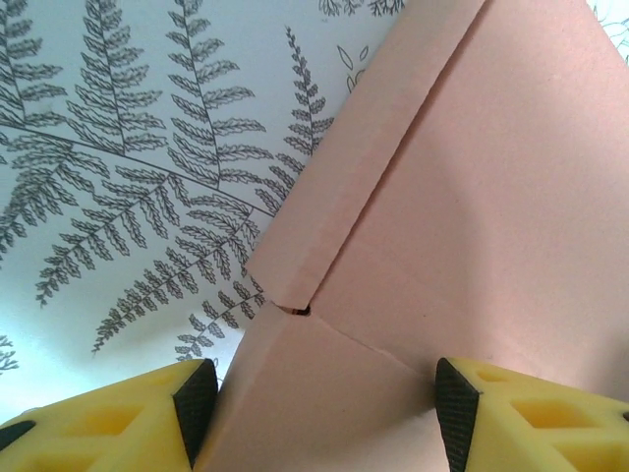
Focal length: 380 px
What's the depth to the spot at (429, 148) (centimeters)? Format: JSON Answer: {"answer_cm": 8.6}
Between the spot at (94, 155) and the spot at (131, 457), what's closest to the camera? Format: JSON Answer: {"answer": "spot at (131, 457)"}
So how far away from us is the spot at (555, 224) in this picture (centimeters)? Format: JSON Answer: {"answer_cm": 10.4}
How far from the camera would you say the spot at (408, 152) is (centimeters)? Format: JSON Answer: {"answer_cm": 8.4}
